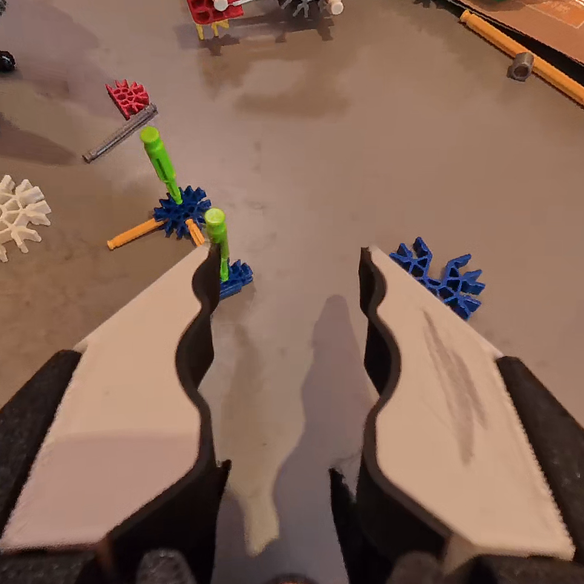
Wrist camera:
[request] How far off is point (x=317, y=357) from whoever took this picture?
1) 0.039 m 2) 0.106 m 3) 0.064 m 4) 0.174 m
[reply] 4) 0.174 m
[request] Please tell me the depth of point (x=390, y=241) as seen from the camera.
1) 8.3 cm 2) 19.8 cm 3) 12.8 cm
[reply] 2) 19.8 cm
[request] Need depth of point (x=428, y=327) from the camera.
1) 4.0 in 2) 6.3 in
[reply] 1) 4.0 in
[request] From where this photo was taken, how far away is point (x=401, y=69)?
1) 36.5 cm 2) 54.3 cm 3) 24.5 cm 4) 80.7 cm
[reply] 3) 24.5 cm
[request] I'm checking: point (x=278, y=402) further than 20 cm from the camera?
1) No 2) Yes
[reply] 1) No
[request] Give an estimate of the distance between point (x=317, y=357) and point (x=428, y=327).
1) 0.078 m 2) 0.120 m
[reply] 1) 0.078 m
